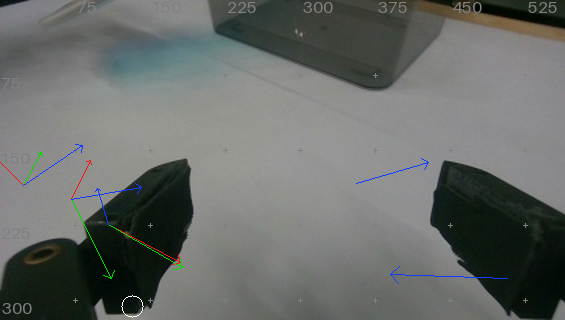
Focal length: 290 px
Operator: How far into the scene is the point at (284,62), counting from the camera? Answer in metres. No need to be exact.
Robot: 0.29
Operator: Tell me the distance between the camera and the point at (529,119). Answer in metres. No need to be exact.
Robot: 0.22
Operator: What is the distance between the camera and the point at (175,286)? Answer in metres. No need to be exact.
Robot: 0.15
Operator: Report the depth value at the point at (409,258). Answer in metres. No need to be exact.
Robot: 0.15
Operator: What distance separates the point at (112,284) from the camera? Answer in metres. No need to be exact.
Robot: 0.06
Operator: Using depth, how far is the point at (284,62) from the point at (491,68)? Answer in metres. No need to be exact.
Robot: 0.20
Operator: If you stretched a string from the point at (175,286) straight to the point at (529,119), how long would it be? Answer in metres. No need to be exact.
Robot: 0.28
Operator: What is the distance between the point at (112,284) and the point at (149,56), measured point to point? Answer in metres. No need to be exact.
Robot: 0.30
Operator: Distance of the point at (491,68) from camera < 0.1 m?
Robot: no
